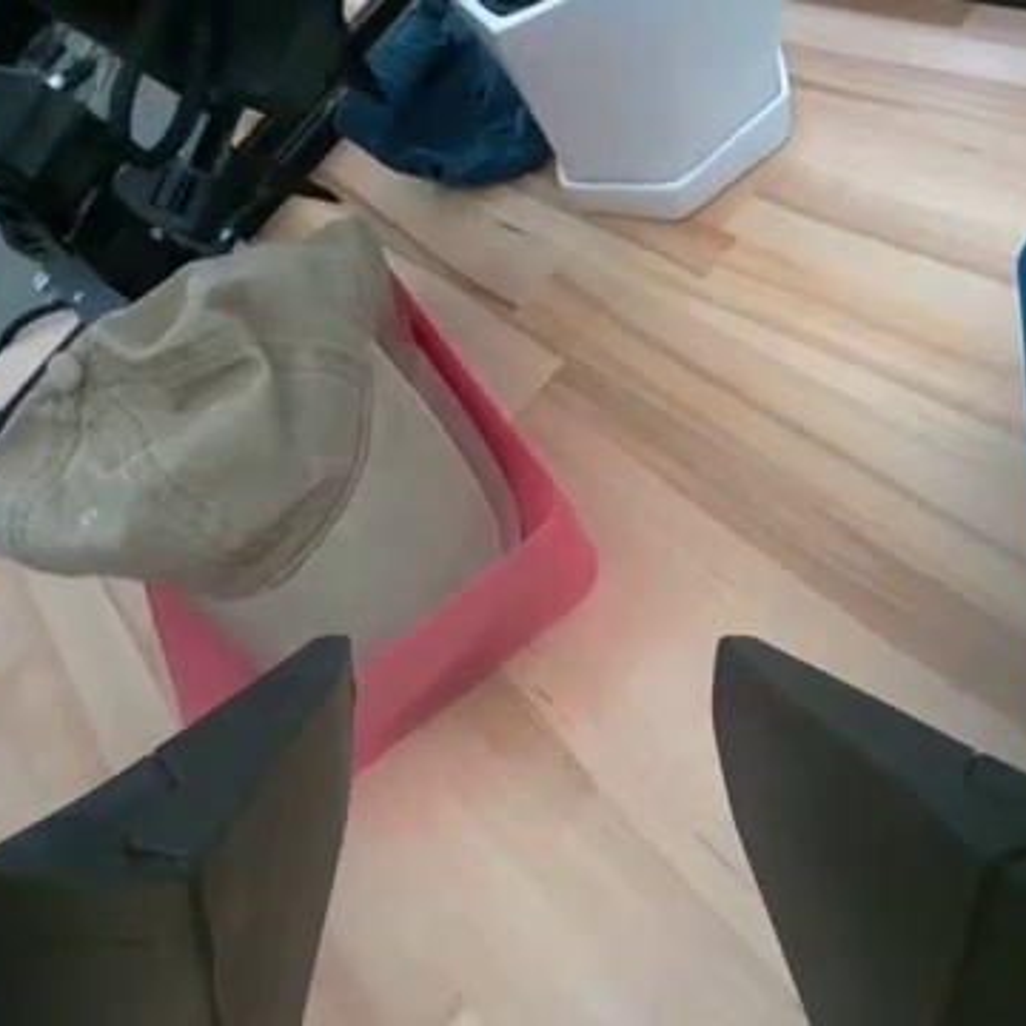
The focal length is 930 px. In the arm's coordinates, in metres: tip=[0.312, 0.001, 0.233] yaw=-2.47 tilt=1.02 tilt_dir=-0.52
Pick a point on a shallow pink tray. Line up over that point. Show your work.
Shallow pink tray: at (497, 614)
Where the gripper would land: (894, 933)
Error right in the picture ≈ -0.114 m
Error up in the picture ≈ 0.120 m
Picture right, in the arm's axes = (cos(yaw), sin(yaw)) = (cos(-2.47), sin(-2.47)) = (-0.783, -0.622)
Picture up, in the arm's axes = (-sin(yaw), cos(yaw)) = (0.622, -0.783)
Move = error right × picture right + error up × picture up = -0.114 × (-0.783, -0.622) + 0.120 × (0.622, -0.783) = (0.164, -0.023) m
New position = tip + move = (0.312, 0.001) + (0.164, -0.023) = (0.476, -0.022) m
Distance to move = √(0.164² + (-0.023)²) = 0.166 m
Lined up before the move (within 0.02 m)? 0.166 ≥ 0.02, so no
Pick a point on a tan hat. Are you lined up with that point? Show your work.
Tan hat: at (237, 457)
Where the gripper would land: (894, 933)
Error right in the picture ≈ -0.181 m
Error up in the picture ≈ 0.168 m
Picture right, in the arm's axes = (cos(yaw), sin(yaw)) = (cos(-2.47), sin(-2.47)) = (-0.783, -0.622)
Picture up, in the arm's axes = (-sin(yaw), cos(yaw)) = (0.622, -0.783)
Move = error right × picture right + error up × picture up = -0.181 × (-0.783, -0.622) + 0.168 × (0.622, -0.783) = (0.246, -0.019) m
New position = tip + move = (0.312, 0.001) + (0.246, -0.019) = (0.558, -0.018) m
Distance to move = √(0.246² + (-0.019)²) = 0.247 m
Lined up (within 0.02 m)? 0.247 ≥ 0.02, so no
